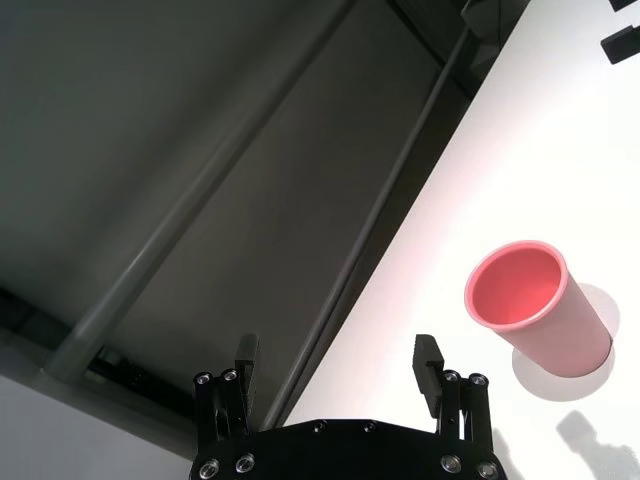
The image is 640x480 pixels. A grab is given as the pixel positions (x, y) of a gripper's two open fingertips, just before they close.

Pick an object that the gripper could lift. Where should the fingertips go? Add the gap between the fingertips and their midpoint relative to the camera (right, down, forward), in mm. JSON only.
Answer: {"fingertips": [[479, 344], [589, 262]], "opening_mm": 89, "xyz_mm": [145, 44, 263]}

